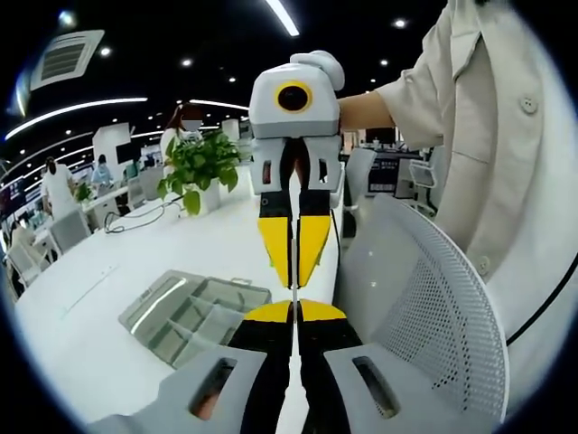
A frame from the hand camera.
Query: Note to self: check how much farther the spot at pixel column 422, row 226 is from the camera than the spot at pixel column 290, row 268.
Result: ~2.4 inches
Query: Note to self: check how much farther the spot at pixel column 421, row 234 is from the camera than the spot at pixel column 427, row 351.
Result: ~3.1 inches
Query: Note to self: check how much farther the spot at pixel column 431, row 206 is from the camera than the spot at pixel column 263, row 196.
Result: ~75.2 inches
